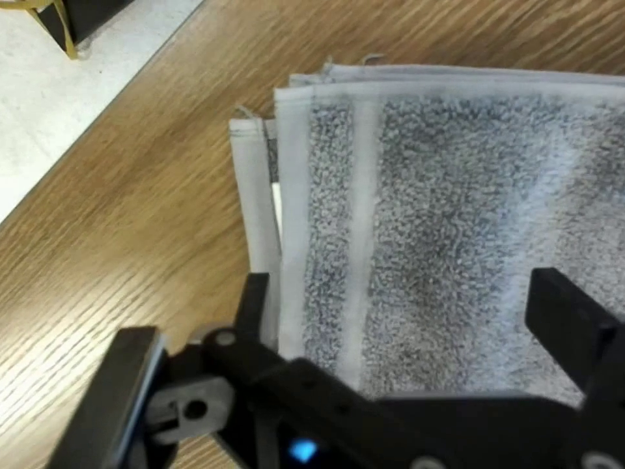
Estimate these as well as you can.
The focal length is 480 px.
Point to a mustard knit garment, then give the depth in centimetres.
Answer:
I don't see a mustard knit garment.
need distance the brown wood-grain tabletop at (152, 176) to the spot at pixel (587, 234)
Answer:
19.9 centimeters.
